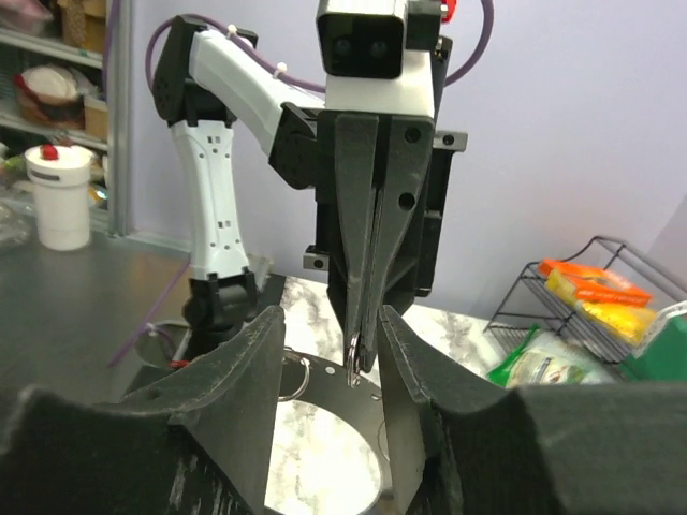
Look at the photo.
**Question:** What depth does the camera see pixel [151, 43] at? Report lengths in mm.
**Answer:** about 563 mm

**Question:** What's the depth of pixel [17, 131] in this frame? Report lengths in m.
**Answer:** about 2.17 m

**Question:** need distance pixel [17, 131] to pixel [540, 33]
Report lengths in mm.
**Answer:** about 2538 mm

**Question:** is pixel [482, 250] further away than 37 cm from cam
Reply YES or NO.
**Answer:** YES

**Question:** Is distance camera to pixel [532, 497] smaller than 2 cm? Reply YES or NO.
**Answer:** NO

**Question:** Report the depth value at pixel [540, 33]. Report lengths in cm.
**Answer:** about 66 cm

